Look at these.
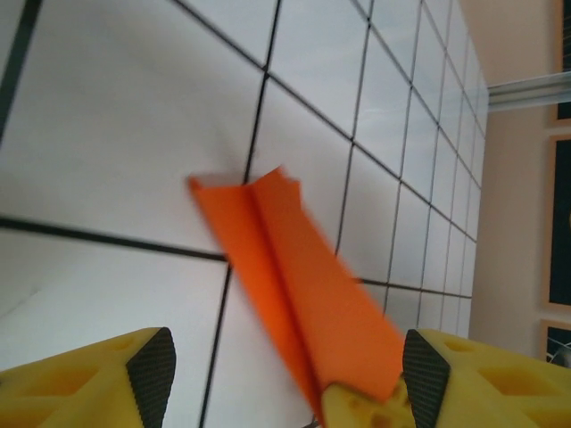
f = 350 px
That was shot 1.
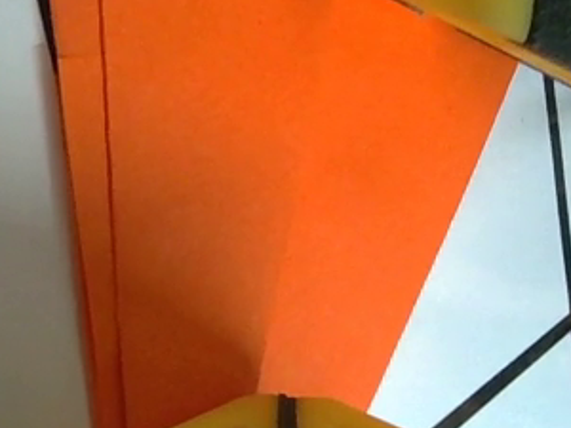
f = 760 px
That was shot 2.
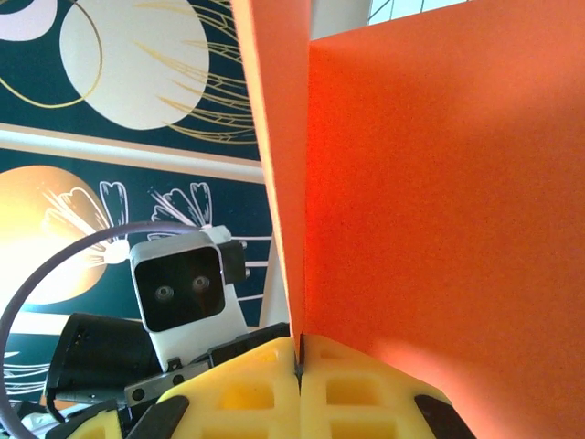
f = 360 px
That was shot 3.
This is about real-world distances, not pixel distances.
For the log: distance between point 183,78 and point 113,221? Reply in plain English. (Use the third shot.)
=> My estimate is 297 mm.
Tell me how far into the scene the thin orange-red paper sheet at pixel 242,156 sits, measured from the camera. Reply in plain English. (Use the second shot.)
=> 98 mm from the camera.
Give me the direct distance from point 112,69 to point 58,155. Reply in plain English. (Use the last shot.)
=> ~181 mm
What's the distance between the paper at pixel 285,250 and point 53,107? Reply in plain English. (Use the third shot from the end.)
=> Just about 108 mm.
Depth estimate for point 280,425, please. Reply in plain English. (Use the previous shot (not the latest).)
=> Estimated at 83 mm.
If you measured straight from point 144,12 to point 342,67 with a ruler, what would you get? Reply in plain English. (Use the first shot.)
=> About 151 mm, straight-line.
